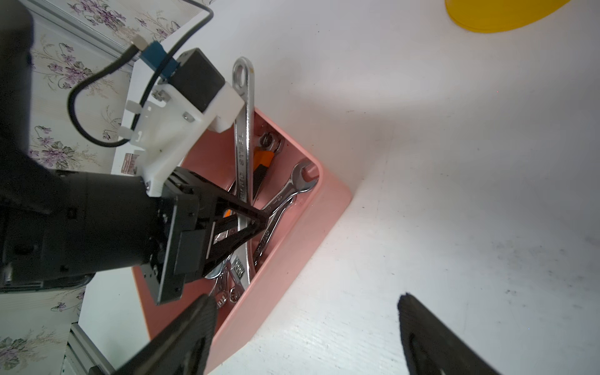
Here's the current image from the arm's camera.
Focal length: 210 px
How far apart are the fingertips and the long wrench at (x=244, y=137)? 13.9cm
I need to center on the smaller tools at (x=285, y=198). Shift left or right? left
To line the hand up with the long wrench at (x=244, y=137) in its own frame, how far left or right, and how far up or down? left: 5.1cm, up: 4.1cm
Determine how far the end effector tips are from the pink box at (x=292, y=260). 9.4cm
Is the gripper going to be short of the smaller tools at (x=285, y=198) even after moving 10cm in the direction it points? yes
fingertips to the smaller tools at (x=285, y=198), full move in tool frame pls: left: 1.8cm, down: 3.2cm, forward: 14.9cm
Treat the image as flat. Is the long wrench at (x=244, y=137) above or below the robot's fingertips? above
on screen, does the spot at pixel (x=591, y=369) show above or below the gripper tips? below
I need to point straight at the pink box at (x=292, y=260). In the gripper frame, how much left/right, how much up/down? left: 0.8cm, down: 5.1cm
